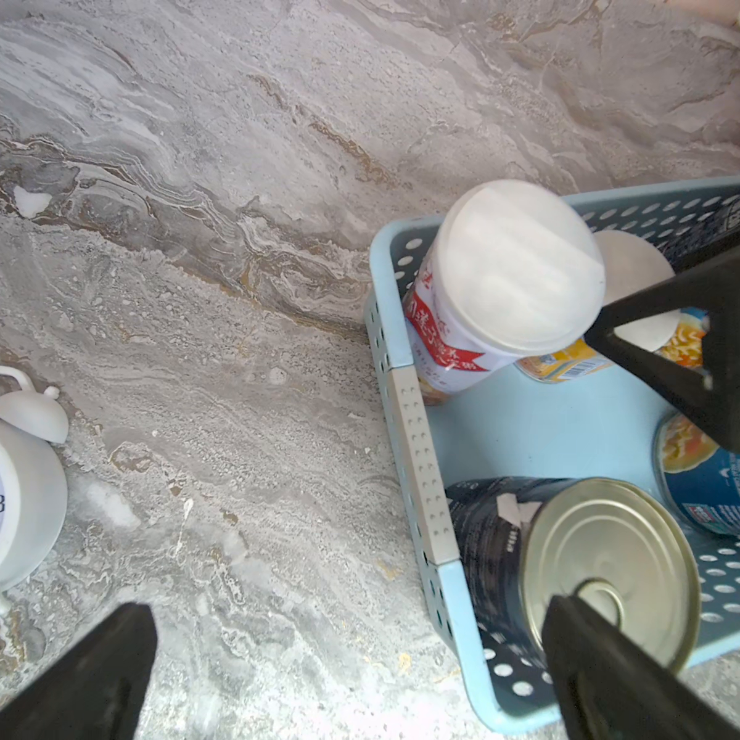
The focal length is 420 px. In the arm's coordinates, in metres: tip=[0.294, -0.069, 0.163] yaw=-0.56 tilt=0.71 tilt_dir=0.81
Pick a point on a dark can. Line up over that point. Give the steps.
Dark can: at (551, 535)
Spot straight below the gripper: (307, 529)
Error right in the picture ~ 0.081 m
Error up in the picture ~ 0.008 m
Picture right, in the arm's axes = (cos(yaw), sin(yaw)) = (cos(-0.56), sin(-0.56)) = (0.847, -0.531)
Picture up, in the arm's axes = (-sin(yaw), cos(yaw)) = (0.531, 0.847)
Move = error right * picture right + error up * picture up = 0.081 * (0.847, -0.531) + 0.008 * (0.531, 0.847) = (0.073, -0.036) m
Target = tip + move = (0.294, -0.069) + (0.073, -0.036) = (0.367, -0.105) m
Distance to move = sqrt(0.073**2 + (-0.036)**2) = 0.081 m
Already lined up (within 0.02 m)? 0.081 >= 0.02, so no
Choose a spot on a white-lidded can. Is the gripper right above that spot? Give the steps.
White-lidded can: at (510, 283)
Spot straight below the gripper: (307, 529)
Error right in the picture ~ 0.061 m
Error up in the picture ~ 0.090 m
Picture right, in the arm's axes = (cos(yaw), sin(yaw)) = (cos(-0.56), sin(-0.56)) = (0.847, -0.531)
Picture up, in the arm's axes = (-sin(yaw), cos(yaw)) = (0.531, 0.847)
Move = error right * picture right + error up * picture up = 0.061 * (0.847, -0.531) + 0.090 * (0.531, 0.847) = (0.099, 0.044) m
Target = tip + move = (0.294, -0.069) + (0.099, 0.044) = (0.393, -0.025) m
Distance to move = sqrt(0.099**2 + 0.044**2) = 0.108 m
Lined up (within 0.02 m)? 0.108 >= 0.02, so no
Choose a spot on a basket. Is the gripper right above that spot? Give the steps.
Basket: at (518, 425)
Spot straight below the gripper: (307, 529)
Error right in the picture ~ 0.135 m
Error up in the picture ~ 0.058 m
Picture right, in the arm's axes = (cos(yaw), sin(yaw)) = (cos(-0.56), sin(-0.56)) = (0.847, -0.531)
Picture up, in the arm's axes = (-sin(yaw), cos(yaw)) = (0.531, 0.847)
Move = error right * picture right + error up * picture up = 0.135 * (0.847, -0.531) + 0.058 * (0.531, 0.847) = (0.145, -0.023) m
Target = tip + move = (0.294, -0.069) + (0.145, -0.023) = (0.439, -0.092) m
Distance to move = sqrt(0.145**2 + (-0.023)**2) = 0.147 m
Lined up (within 0.02 m)? 0.147 >= 0.02, so no
